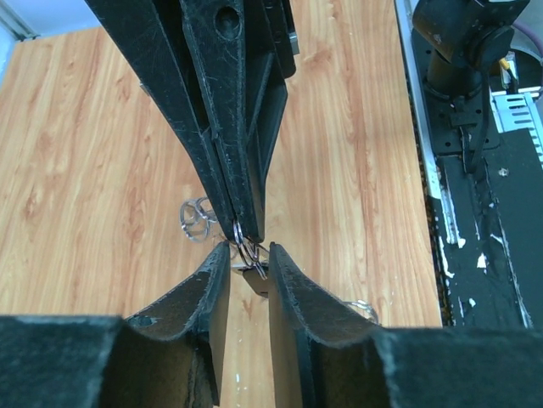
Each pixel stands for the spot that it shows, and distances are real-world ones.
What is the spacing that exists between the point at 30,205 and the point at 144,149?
20.0 cm

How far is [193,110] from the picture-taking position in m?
0.126

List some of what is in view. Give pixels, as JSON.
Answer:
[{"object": "dark-headed key", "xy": [255, 276]}]

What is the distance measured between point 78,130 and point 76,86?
9.8cm

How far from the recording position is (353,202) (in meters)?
0.442

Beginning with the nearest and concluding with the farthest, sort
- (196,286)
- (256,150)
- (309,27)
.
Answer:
1. (196,286)
2. (256,150)
3. (309,27)

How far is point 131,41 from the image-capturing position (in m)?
0.116

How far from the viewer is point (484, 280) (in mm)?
383

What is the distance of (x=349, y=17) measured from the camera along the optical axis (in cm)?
55.1

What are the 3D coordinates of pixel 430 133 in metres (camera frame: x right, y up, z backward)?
(0.191, 0.085, -0.450)

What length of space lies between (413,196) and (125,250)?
0.368 meters

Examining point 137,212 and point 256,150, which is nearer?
point 256,150

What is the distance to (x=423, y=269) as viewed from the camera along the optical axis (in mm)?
399

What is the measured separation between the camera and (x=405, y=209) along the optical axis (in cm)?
42.7

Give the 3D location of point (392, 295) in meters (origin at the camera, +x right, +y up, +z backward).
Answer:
(0.128, -0.097, -0.395)

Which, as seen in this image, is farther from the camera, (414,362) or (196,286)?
(196,286)

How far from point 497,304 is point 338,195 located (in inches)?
7.77

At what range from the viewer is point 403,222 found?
0.422 metres
